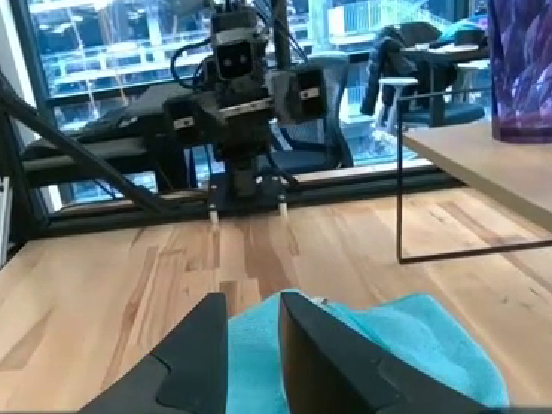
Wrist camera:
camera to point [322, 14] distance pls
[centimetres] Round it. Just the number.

354

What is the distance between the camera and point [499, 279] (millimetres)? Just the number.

503

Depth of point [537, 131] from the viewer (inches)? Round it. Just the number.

16

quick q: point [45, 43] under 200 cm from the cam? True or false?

false

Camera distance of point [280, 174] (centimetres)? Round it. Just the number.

81

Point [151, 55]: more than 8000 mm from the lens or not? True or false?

false

